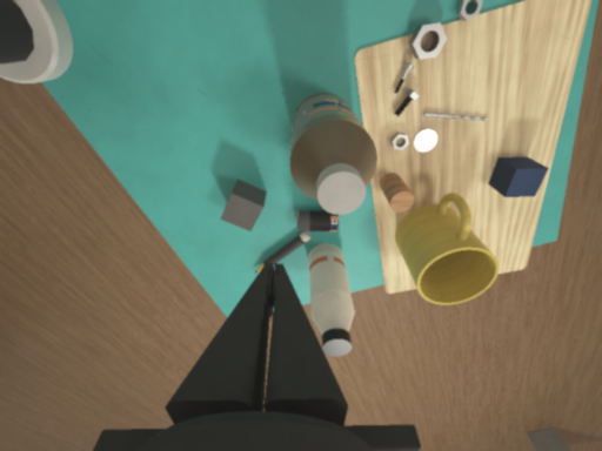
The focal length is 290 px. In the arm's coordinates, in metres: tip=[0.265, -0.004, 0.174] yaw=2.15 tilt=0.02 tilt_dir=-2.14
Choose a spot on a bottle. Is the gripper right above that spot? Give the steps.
Bottle: at (330, 153)
Spot straight below the gripper: (286, 141)
Gap right in the image ≈ 0.033 m
Gap up in the image ≈ 0.034 m (measured in the arm's xy plane; from this camera angle, the point appears below the landing spot)
Image right, in the arm's axes = (cos(yaw), sin(yaw)) = (cos(2.15), sin(2.15)) = (-0.547, 0.837)
Image up, in the arm's axes = (-sin(yaw), cos(yaw)) = (-0.837, -0.547)
Move = gap right × image right + gap up × image up = 0.033 × (-0.547, 0.837) + 0.034 × (-0.837, -0.547) = (-0.047, 0.009) m
New position = tip + move = (0.265, -0.004) + (-0.047, 0.009) = (0.218, 0.005) m
Length of the move = √((-0.047)² + 0.009²) = 0.048 m
Lined up (within 0.02 m)? 0.048 ≥ 0.02, so no
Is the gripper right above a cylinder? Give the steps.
Cylinder: at (396, 192)
Spot straight below the gripper: (286, 141)
Gap right in the image ≈ 0.117 m
Gap up in the image ≈ -0.037 m
Image right, in the arm's axes = (cos(yaw), sin(yaw)) = (cos(2.15), sin(2.15)) = (-0.547, 0.837)
Image up, in the arm's axes = (-sin(yaw), cos(yaw)) = (-0.837, -0.547)
Move = gap right × image right + gap up × image up = 0.117 × (-0.547, 0.837) + (-0.037) × (-0.837, -0.547) = (-0.033, 0.118) m
New position = tip + move = (0.265, -0.004) + (-0.033, 0.118) = (0.232, 0.114) m
Length of the move = √((-0.033)² + 0.118²) = 0.123 m
Lined up (within 0.02 m)? 0.123 ≥ 0.02, so no
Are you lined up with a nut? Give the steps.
Nut: at (403, 142)
Spot straight below the gripper: (286, 141)
Gap right in the image ≈ 0.128 m
Gap up in the image ≈ 0.002 m
Image right, in the arm's axes = (cos(yaw), sin(yaw)) = (cos(2.15), sin(2.15)) = (-0.547, 0.837)
Image up, in the arm's axes = (-sin(yaw), cos(yaw)) = (-0.837, -0.547)
Move = gap right × image right + gap up × image up = 0.128 × (-0.547, 0.837) + 0.002 × (-0.837, -0.547) = (-0.072, 0.106) m
New position = tip + move = (0.265, -0.004) + (-0.072, 0.106) = (0.193, 0.102) m
Length of the move = √((-0.072)² + 0.106²) = 0.128 m
Lined up (within 0.02 m)? 0.128 ≥ 0.02, so no
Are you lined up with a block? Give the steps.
Block: at (243, 206)
Spot straight below the gripper: (286, 141)
Gap right in the image ≈ -0.047 m
Gap up in the image ≈ -0.061 m
Image right, in the arm's axes = (cos(yaw), sin(yaw)) = (cos(2.15), sin(2.15)) = (-0.547, 0.837)
Image up, in the arm's axes = (-sin(yaw), cos(yaw)) = (-0.837, -0.547)
Move = gap right × image right + gap up × image up = -0.047 × (-0.547, 0.837) + (-0.061) × (-0.837, -0.547) = (0.077, -0.006) m
New position = tip + move = (0.265, -0.004) + (0.077, -0.006) = (0.342, -0.010) m
Length of the move = √(0.077² + (-0.006)²) = 0.077 m
Lined up (within 0.02 m)? 0.077 ≥ 0.02, so no
